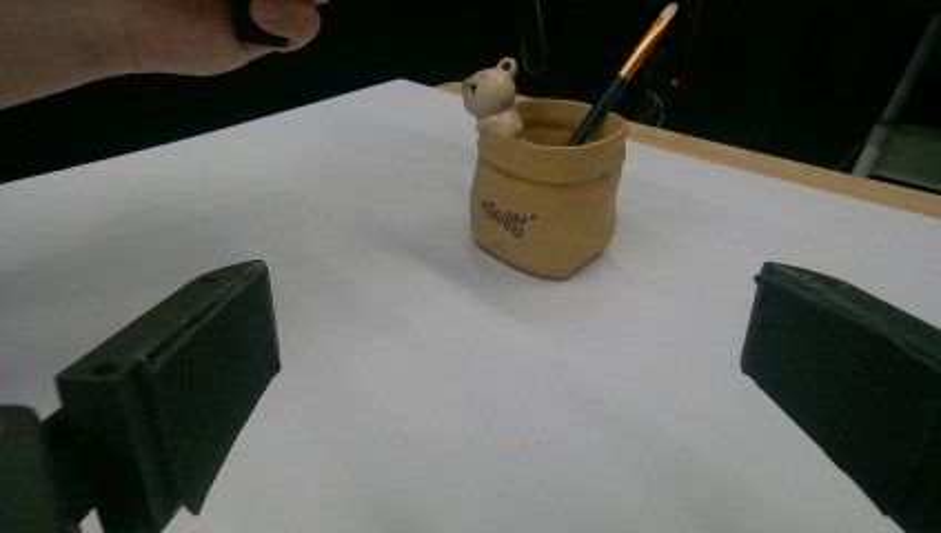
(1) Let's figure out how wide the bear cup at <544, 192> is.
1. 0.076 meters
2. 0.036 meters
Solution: 1.
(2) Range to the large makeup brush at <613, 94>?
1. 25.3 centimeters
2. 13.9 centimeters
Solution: 1.
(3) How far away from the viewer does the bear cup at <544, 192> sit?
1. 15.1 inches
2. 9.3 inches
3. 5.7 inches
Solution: 2.
